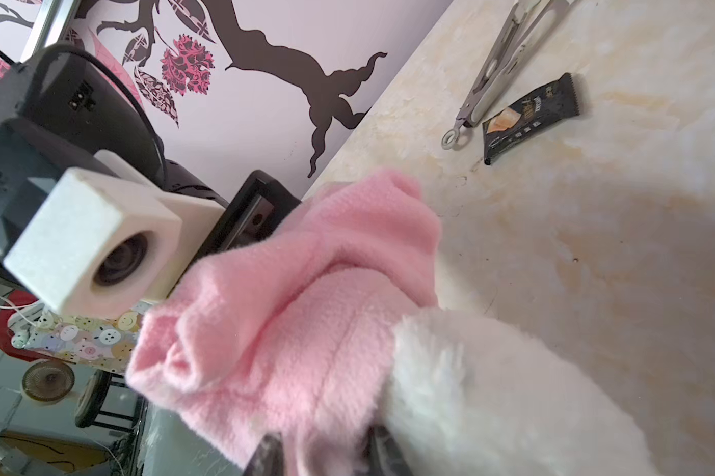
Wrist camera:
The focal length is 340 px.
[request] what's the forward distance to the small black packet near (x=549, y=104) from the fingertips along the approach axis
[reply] 26.1 centimeters.
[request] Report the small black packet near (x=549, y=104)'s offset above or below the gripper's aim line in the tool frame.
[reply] 5.9 centimeters up.
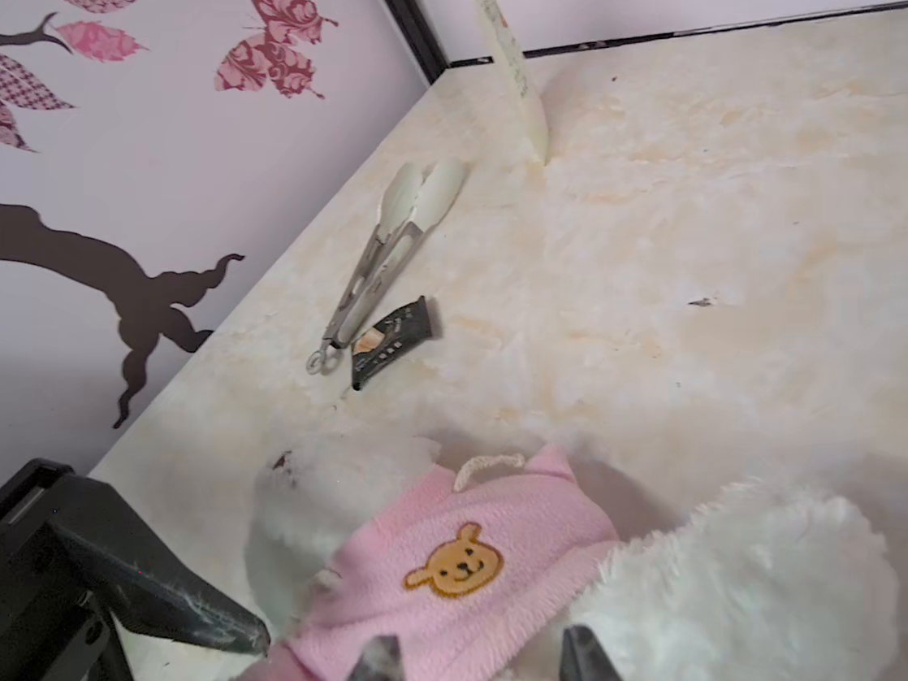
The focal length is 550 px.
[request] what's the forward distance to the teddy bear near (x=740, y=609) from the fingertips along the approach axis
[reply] 5.2 centimeters.
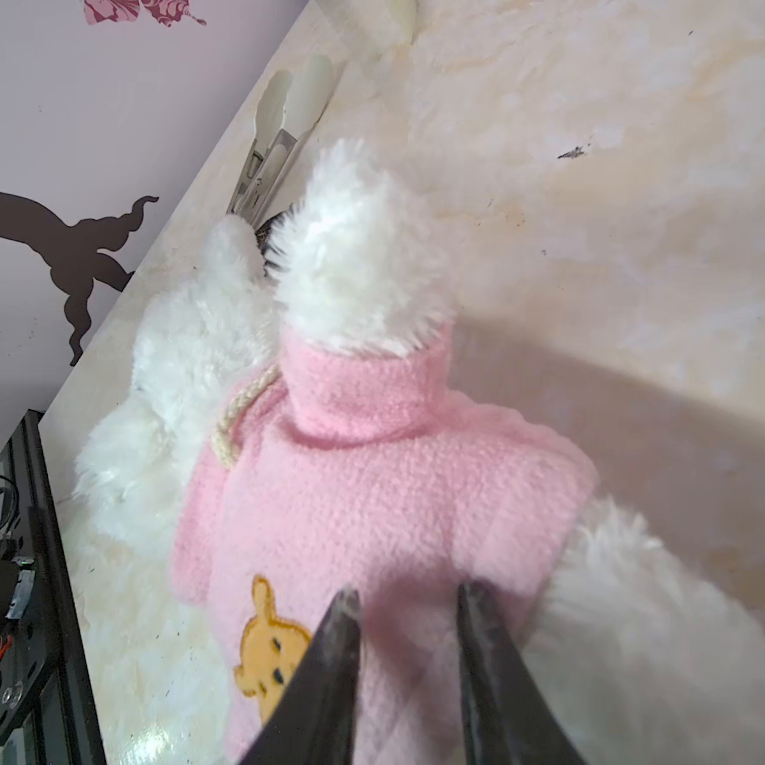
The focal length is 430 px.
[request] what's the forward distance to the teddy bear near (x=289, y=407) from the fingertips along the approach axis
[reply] 4.4 centimeters.
